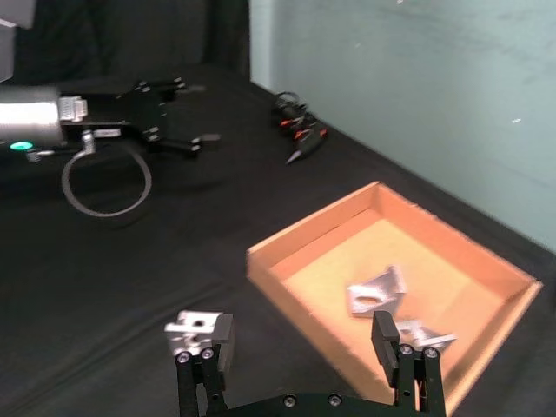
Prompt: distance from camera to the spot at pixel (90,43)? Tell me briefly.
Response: The spot at pixel (90,43) lies at roughly 73.2 cm from the camera.

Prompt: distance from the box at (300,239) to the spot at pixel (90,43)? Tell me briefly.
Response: The 3D distance between the box at (300,239) and the spot at pixel (90,43) comes to 68.4 cm.

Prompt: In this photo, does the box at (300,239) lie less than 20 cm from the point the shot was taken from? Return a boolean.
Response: false

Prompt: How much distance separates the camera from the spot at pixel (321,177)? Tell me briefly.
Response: The z-distance from the camera to the spot at pixel (321,177) is 49.9 cm.

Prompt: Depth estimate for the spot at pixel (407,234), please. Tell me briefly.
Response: The spot at pixel (407,234) lies at roughly 41.9 cm from the camera.

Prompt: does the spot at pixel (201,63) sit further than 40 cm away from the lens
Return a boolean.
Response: true

